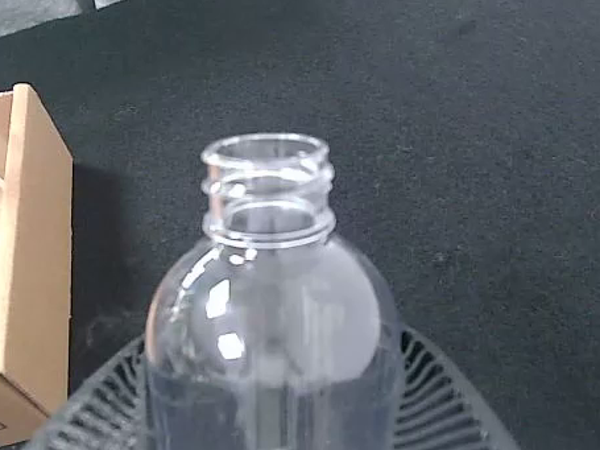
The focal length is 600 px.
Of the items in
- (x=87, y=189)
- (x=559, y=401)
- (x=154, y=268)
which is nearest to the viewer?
(x=559, y=401)

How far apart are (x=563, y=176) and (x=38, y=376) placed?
216 mm

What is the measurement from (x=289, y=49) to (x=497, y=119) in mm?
116

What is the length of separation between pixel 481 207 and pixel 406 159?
40mm

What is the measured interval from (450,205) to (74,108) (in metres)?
0.206

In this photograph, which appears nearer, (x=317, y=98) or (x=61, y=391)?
(x=61, y=391)

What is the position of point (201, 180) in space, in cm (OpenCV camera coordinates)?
(-4.6, -2.1, 27.9)

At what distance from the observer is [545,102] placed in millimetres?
271

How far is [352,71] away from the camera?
304 mm

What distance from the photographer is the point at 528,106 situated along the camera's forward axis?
0.891 ft

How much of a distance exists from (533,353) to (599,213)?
0.214ft

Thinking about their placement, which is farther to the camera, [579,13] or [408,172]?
[579,13]

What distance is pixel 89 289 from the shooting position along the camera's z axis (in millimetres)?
255

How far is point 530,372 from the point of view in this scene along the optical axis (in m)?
0.206

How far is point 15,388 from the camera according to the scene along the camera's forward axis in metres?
0.197

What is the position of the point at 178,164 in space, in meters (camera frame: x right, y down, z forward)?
(-0.058, -0.029, 0.288)

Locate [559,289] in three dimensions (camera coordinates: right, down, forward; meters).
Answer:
(0.094, 0.023, 0.221)

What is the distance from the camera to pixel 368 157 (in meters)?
0.271

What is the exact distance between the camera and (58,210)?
0.263m

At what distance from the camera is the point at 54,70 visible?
13.64 inches

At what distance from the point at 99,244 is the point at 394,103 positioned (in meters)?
0.152

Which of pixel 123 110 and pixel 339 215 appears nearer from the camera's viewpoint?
pixel 339 215

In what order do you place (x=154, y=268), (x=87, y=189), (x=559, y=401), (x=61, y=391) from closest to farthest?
(x=559, y=401), (x=61, y=391), (x=154, y=268), (x=87, y=189)
